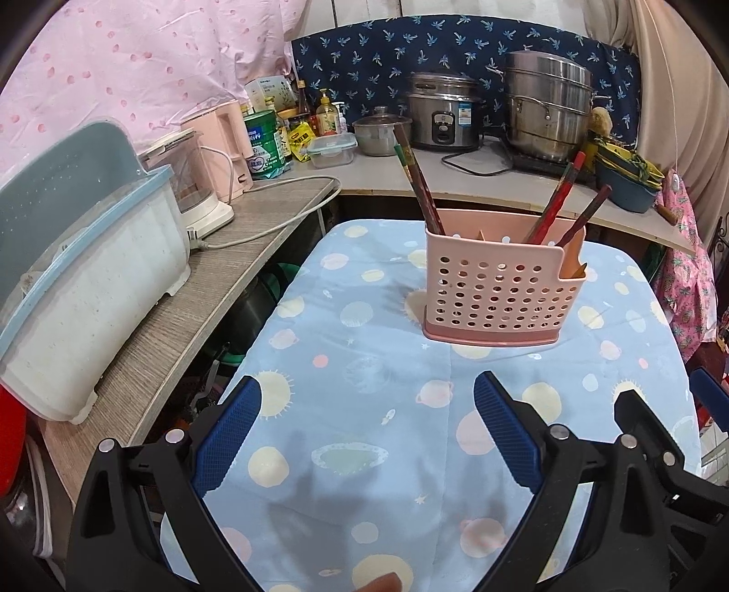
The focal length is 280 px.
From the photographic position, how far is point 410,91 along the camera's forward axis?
0.710 m

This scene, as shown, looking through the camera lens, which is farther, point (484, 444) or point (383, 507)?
point (484, 444)

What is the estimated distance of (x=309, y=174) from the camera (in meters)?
0.748

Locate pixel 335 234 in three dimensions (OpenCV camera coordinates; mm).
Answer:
(-61, -124, 559)

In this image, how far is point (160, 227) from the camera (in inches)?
11.80

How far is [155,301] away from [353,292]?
309 mm

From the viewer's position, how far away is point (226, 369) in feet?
1.797

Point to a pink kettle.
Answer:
[226,147]

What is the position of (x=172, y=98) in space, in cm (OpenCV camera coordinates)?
(-51.2, -52.1, 46.6)

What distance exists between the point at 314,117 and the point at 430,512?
44.38 inches

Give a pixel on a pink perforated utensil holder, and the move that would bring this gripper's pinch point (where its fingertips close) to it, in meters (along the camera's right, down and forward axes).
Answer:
[496, 292], offset (0.136, -0.038, 0.138)

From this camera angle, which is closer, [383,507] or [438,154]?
[383,507]

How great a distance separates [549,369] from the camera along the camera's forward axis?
0.916ft

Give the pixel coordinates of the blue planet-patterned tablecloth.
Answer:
(365, 410)

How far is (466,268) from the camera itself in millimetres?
261

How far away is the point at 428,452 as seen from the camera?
24.2cm

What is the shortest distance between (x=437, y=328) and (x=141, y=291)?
39.7cm

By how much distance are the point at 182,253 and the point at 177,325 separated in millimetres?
112

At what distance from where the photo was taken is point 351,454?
250 mm

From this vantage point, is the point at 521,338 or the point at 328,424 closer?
the point at 328,424
